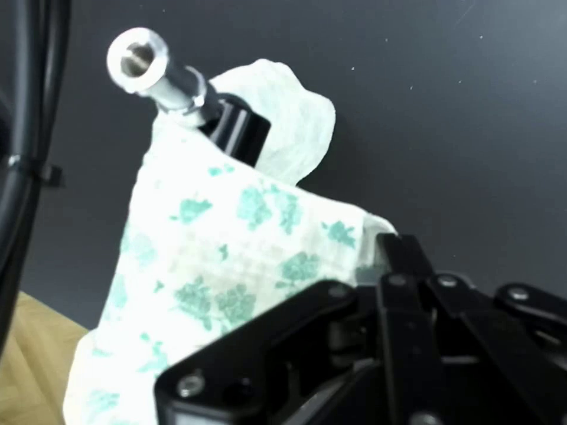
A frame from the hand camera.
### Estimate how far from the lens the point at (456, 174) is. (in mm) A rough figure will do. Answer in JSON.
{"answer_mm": 331}

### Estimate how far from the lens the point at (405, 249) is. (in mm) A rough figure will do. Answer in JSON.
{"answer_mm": 149}

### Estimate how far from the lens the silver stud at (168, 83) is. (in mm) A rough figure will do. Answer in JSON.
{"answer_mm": 115}

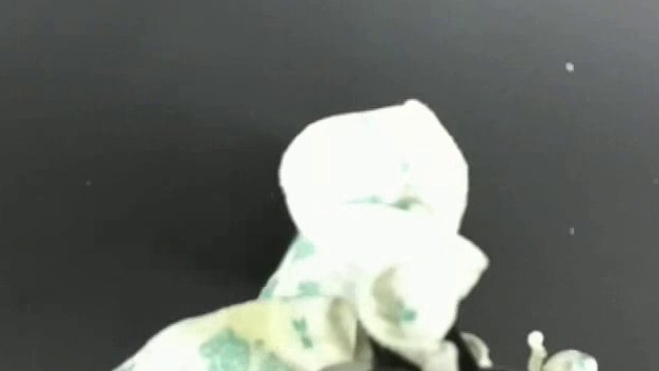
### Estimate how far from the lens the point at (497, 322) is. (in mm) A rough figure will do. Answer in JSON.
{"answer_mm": 308}

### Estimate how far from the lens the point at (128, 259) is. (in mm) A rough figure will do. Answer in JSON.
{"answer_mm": 284}

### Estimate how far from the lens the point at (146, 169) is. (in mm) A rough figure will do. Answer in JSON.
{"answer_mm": 276}

